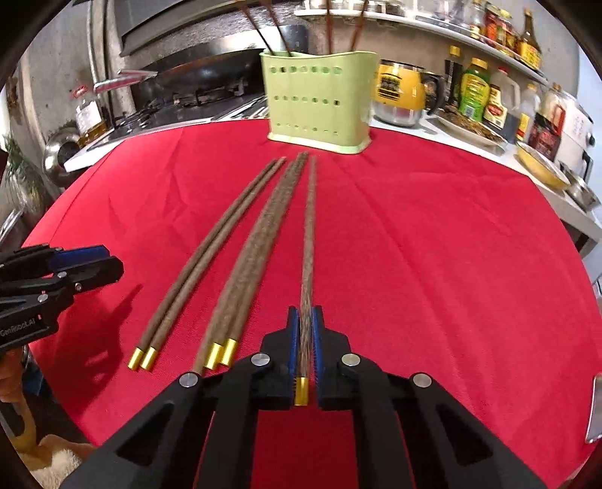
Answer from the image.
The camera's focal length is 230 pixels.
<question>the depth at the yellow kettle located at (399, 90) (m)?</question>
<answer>0.311 metres.</answer>
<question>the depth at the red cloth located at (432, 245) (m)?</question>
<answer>0.167 metres.</answer>
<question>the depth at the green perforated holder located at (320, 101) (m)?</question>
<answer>0.232 metres.</answer>
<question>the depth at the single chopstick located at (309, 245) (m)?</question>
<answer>0.168 metres.</answer>
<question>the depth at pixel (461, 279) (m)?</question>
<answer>0.145 metres.</answer>
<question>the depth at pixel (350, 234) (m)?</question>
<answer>0.175 metres.</answer>
